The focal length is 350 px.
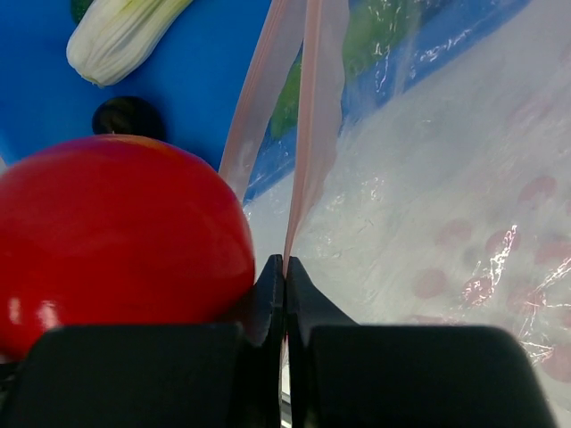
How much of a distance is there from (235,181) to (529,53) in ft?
0.878

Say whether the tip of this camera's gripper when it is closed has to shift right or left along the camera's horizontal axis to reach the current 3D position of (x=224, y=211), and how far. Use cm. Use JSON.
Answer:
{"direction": "left", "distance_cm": 1.9}

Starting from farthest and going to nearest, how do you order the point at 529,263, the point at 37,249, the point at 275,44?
1. the point at 275,44
2. the point at 529,263
3. the point at 37,249

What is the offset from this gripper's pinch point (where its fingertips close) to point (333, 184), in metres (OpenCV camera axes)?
(0.044, -0.051, 0.183)

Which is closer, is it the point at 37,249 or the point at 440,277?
the point at 37,249

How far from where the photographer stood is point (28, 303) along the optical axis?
86 millimetres

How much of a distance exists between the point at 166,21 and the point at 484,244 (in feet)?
1.125

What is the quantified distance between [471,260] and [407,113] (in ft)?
0.447

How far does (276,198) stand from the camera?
0.358 m

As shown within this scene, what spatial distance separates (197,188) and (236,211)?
1.7cm

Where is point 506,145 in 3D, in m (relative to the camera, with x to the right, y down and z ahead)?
(0.172, -0.057, 0.274)

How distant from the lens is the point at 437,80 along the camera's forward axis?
0.282 m

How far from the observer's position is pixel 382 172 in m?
0.316

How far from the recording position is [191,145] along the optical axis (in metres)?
0.365

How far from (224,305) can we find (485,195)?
0.849ft

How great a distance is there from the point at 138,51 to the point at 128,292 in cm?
31.7

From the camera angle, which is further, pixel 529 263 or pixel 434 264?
pixel 434 264

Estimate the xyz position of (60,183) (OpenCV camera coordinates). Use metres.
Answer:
(-0.063, -0.009, 0.095)

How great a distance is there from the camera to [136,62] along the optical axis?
34.1cm

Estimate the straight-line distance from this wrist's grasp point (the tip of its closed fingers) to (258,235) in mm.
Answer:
231

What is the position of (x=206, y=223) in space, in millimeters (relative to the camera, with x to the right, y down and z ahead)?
(-24, 2, 103)

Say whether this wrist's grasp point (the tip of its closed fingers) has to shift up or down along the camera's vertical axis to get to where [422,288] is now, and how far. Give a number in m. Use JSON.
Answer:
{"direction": "down", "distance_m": 0.044}

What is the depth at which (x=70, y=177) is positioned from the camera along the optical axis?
0.312 ft

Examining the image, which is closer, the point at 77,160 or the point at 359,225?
the point at 77,160

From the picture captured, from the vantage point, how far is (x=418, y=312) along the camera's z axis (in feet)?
1.038

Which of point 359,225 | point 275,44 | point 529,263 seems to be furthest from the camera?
point 359,225

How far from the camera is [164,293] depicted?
94mm
